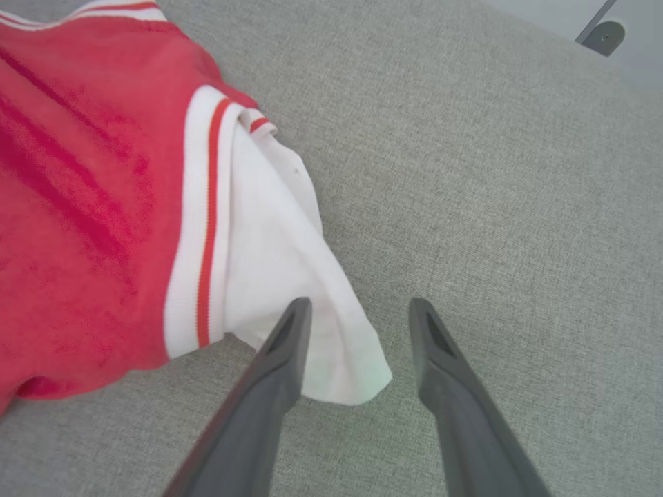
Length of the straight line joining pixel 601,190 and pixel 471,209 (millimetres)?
Around 94mm.

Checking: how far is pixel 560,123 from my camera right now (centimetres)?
About 21.0cm.

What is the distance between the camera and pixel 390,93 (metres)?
Depth: 0.195m.

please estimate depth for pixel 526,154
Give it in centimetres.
19.7cm from the camera.

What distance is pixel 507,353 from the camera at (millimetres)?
The depth is 162mm.

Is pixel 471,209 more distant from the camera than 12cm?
Yep.

